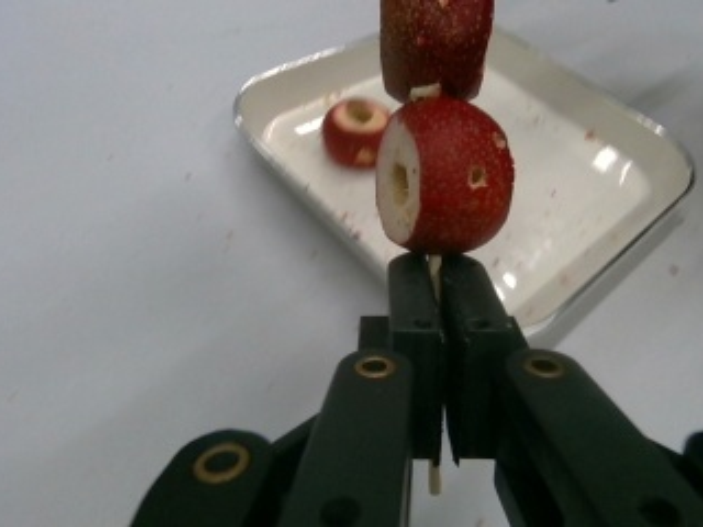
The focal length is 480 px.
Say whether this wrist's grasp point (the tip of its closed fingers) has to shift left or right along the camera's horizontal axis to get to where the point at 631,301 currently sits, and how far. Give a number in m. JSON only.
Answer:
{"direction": "right", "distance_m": 0.086}

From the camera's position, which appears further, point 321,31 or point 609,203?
point 321,31

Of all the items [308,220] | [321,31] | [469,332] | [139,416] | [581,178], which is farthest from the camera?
[321,31]

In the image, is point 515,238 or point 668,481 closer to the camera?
point 668,481

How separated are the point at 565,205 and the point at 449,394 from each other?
14.2 centimetres

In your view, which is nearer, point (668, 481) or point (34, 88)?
point (668, 481)

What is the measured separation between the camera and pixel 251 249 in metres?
0.17

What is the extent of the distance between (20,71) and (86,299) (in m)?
0.14

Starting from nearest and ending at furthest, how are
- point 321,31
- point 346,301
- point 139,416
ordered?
point 139,416
point 346,301
point 321,31

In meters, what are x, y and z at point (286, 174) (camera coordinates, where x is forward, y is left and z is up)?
(0.169, 0.022, 0.031)

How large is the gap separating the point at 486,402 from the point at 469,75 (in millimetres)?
56

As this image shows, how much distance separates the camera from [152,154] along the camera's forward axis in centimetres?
19.6

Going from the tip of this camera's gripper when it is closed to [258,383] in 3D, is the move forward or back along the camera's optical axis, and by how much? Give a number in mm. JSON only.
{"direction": "forward", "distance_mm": 30}

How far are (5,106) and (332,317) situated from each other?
0.17 metres

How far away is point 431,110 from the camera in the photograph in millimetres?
76

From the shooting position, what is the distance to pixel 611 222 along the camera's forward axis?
0.19 meters

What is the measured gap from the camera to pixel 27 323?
0.491 feet

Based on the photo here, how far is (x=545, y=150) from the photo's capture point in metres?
0.21

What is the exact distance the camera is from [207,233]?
0.17 metres

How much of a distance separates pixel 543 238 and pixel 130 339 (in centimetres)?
14.8

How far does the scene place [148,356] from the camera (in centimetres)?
14.6

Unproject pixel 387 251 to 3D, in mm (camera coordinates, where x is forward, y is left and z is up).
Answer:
(170, -13, 4)

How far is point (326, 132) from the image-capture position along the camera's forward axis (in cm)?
18.6

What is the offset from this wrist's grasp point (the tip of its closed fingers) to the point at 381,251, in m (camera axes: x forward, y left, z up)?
(0.058, 0.006, 0.012)

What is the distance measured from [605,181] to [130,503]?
0.682ft

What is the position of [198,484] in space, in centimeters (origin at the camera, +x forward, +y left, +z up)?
(5.5, 1.7, -2.5)

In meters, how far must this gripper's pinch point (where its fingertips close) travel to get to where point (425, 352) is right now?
0.04
